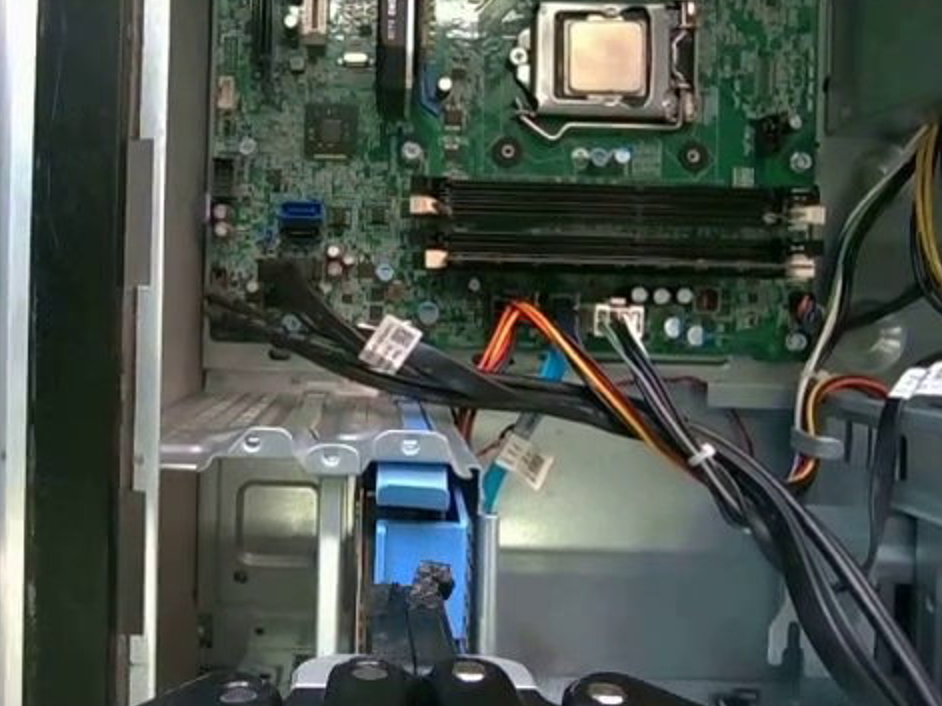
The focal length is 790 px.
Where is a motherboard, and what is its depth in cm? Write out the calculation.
Location: (519, 45)
Opposite edges: (214, 84), (820, 88)
Size in pixels = sqrt((820 - 214)^2 + (88 - 84)^2) = 606 px
Physical size: about 24.5 cm
Depth = focal length * physical size / size in pixels = 790 * 24.5 / 606 = 31.9 cm
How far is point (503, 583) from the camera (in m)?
0.336
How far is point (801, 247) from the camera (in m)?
0.301
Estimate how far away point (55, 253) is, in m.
0.164
